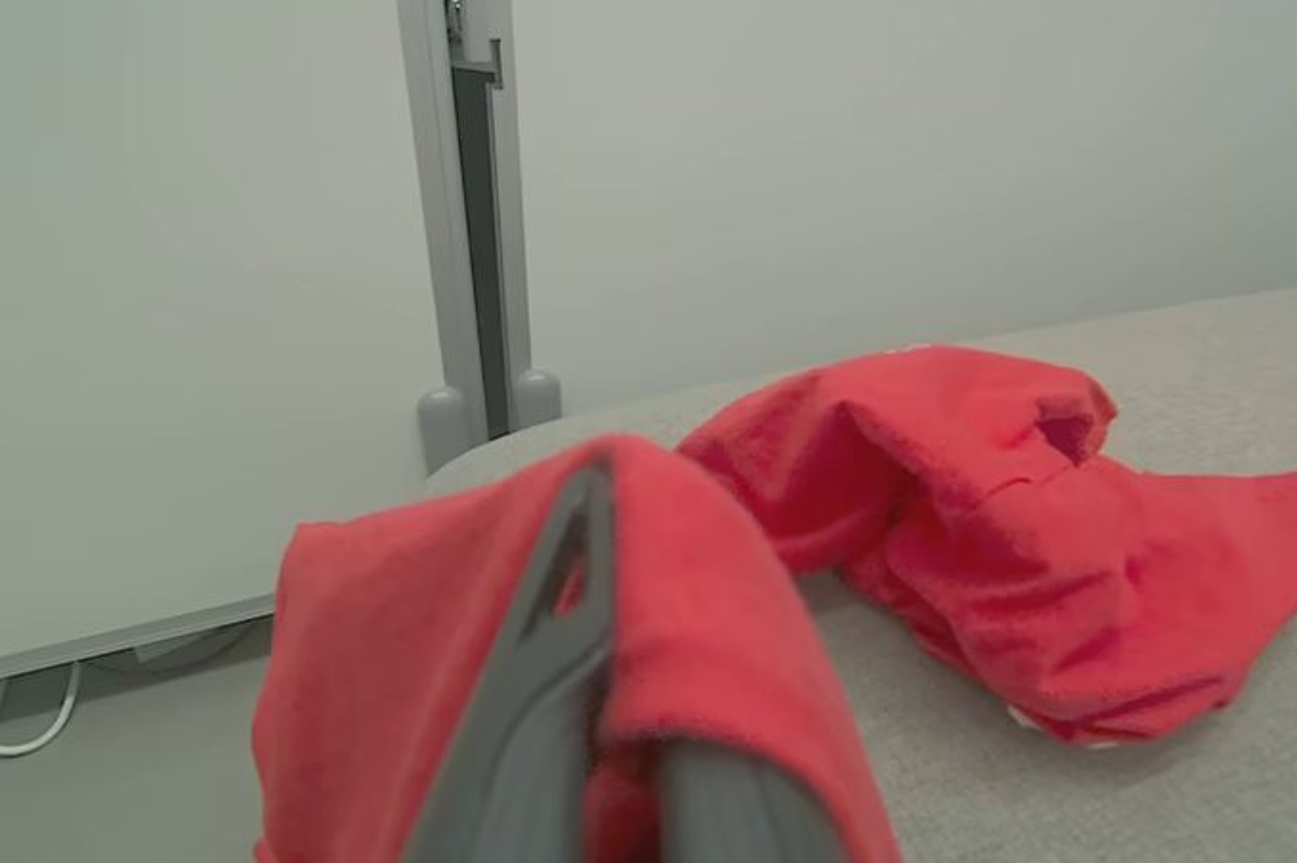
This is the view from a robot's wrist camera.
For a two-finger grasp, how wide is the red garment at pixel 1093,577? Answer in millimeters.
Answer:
Approx. 98 mm
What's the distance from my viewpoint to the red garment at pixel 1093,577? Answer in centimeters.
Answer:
Approx. 23.7 cm
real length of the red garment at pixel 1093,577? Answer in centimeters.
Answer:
Approx. 16.1 cm
